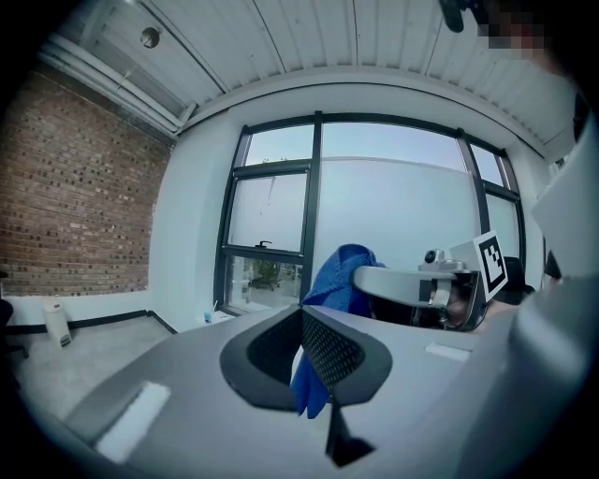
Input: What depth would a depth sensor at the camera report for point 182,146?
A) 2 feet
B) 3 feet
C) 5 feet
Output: C
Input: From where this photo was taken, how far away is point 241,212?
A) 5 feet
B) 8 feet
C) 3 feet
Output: A
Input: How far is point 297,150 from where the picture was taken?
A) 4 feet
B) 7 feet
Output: A
